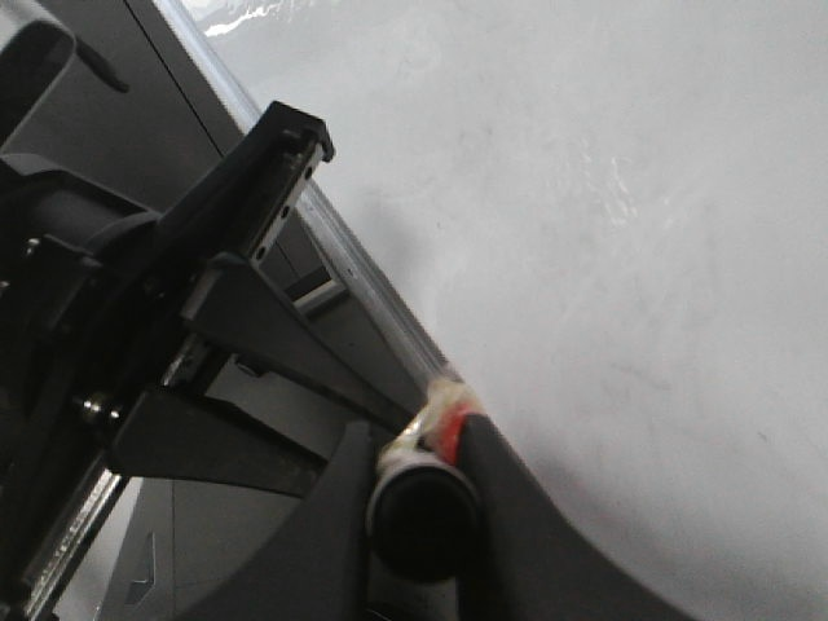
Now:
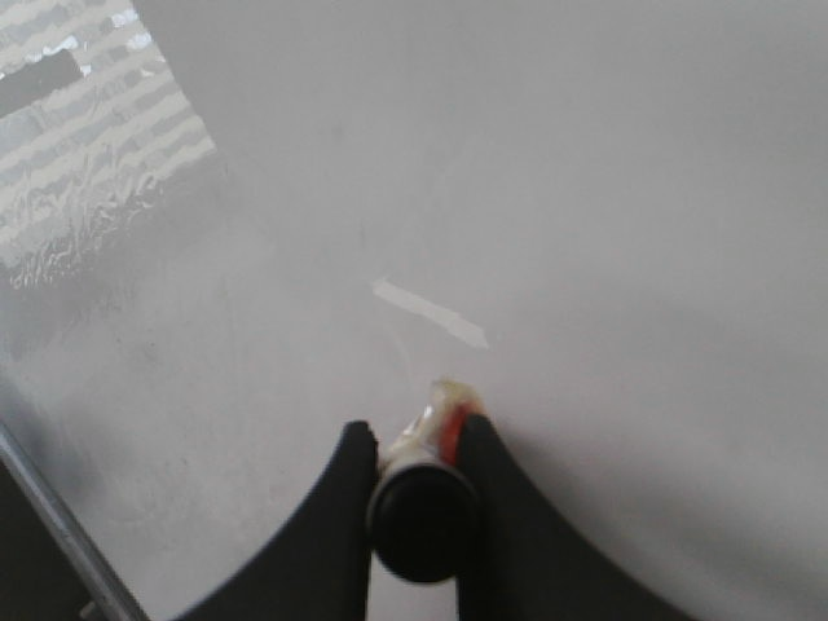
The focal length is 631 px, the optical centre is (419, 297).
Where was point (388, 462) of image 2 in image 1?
on the gripper
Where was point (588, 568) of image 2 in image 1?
on the gripper
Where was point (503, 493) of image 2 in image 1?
on the gripper
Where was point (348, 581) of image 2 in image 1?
on the gripper
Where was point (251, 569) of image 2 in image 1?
on the gripper
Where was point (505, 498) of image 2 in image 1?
on the gripper
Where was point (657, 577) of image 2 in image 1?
out of view
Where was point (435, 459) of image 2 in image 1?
on the gripper
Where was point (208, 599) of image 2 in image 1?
on the gripper
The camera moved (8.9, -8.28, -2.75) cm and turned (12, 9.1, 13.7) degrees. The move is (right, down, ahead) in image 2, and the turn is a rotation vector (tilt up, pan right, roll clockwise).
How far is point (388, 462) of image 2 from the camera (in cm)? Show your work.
In image 1: it moves with the camera, so can't triangulate
Depth: about 10.1 cm
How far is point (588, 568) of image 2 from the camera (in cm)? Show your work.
In image 1: it moves with the camera, so can't triangulate
Depth: about 6.9 cm
